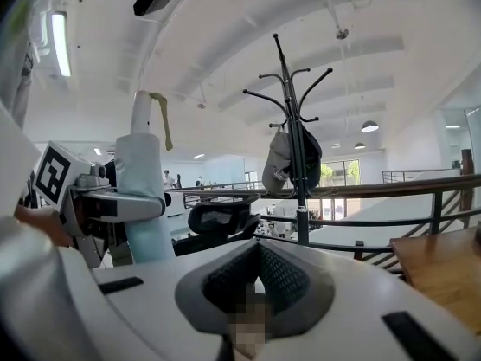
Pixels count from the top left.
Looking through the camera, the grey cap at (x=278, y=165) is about 582 millimeters away.
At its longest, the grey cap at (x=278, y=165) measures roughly 282 millimeters.
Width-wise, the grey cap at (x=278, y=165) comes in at 107 millimeters.
